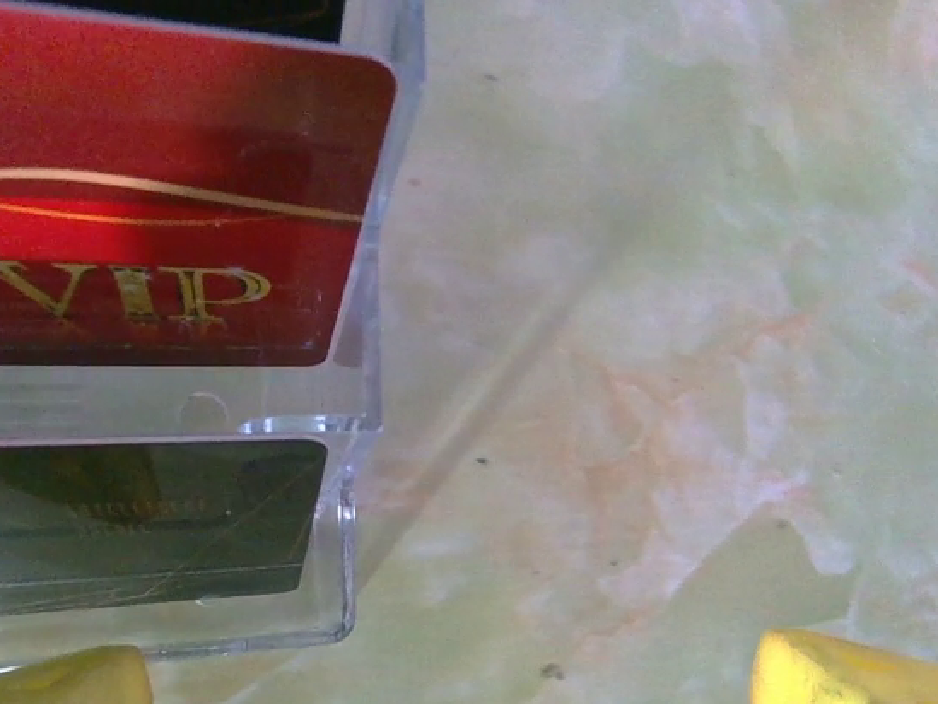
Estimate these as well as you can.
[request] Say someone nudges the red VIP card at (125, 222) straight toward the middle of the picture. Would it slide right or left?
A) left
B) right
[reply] B
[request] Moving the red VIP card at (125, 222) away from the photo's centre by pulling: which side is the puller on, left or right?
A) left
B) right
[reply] A
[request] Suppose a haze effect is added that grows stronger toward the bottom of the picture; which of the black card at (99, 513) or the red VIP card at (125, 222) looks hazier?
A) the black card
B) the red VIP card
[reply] A
